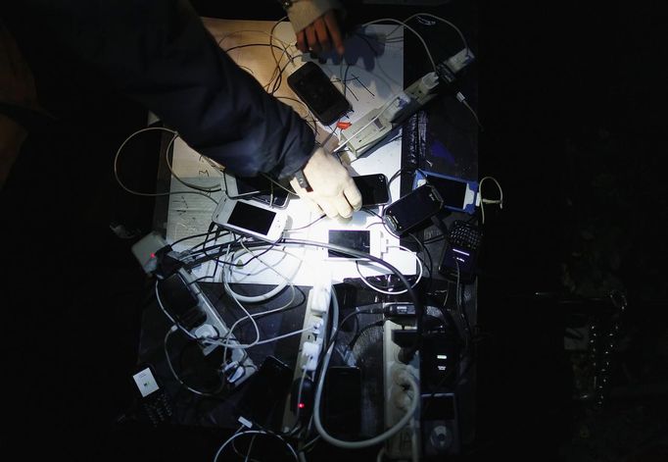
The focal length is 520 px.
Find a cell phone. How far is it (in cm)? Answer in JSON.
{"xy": [250, 219], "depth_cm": 90.1}
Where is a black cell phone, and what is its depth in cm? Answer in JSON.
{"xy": [343, 401], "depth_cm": 86.1}
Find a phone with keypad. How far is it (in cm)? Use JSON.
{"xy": [461, 252], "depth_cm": 92.1}
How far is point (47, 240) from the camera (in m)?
1.194
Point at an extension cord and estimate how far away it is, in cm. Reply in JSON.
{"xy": [310, 338], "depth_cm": 87.9}
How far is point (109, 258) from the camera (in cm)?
118.8
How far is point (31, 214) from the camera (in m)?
1.196
